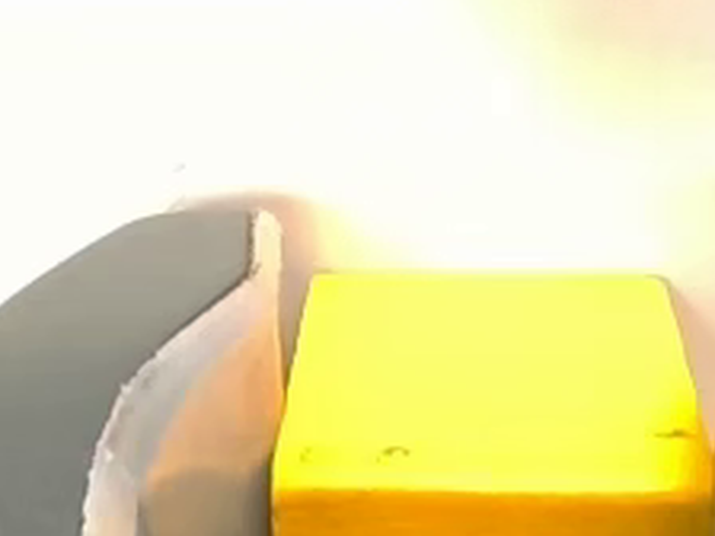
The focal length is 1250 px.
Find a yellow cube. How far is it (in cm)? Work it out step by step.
Pixel: (489, 464)
Endpoints: (272, 500), (709, 485)
Size in pixels = √((709 − 272)² + (500 − 485)²) = 437 px
Physical size ≈ 3.8 cm
Depth = focal length × physical size ÷ size in pixels = 1250 × 3.8 ÷ 437 = 10.9 cm
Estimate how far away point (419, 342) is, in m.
0.127
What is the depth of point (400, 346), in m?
0.127
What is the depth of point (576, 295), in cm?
13.3
